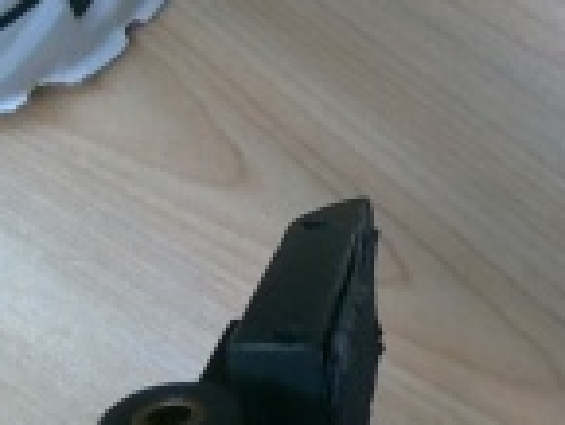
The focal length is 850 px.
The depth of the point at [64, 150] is 0.187 meters.
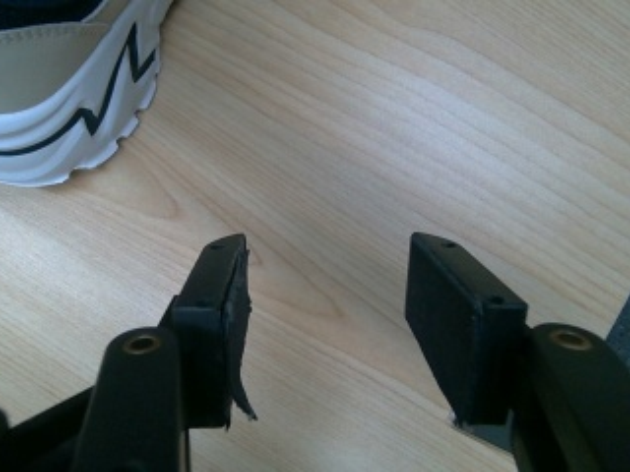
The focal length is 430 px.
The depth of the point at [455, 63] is 0.190 meters.
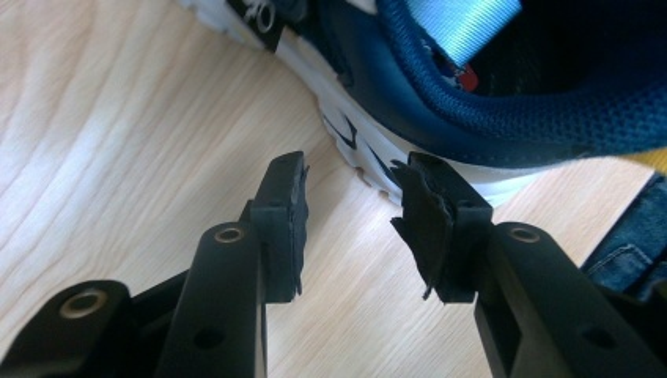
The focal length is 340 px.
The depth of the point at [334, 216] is 0.150 meters.
